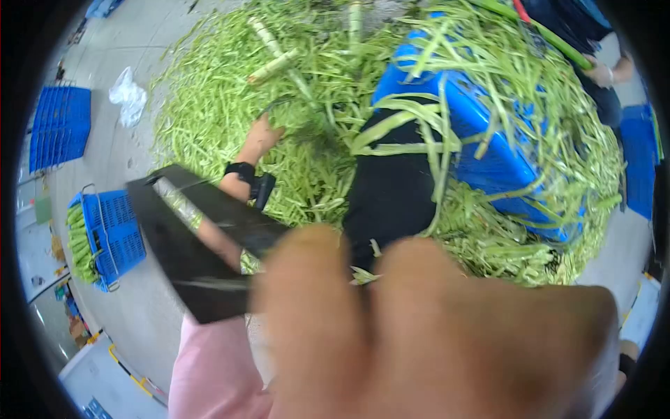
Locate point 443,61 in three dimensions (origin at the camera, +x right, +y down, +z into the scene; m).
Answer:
(0.142, -0.215, 0.222)

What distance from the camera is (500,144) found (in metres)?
0.261

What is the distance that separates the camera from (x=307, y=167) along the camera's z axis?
57.3cm

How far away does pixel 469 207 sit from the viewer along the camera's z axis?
0.507m

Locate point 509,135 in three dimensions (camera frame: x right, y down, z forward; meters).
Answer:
(0.255, -0.120, 0.240)

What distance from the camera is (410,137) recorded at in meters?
0.230

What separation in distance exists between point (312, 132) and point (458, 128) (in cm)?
39.9

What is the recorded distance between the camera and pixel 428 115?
217 millimetres

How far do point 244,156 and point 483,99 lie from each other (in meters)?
0.395

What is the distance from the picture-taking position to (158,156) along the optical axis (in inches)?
25.69

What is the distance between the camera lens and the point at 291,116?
1.939 feet

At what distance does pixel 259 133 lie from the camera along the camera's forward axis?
0.366m

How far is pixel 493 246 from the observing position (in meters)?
0.471

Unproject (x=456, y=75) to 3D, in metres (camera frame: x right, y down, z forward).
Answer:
(0.165, -0.202, 0.233)
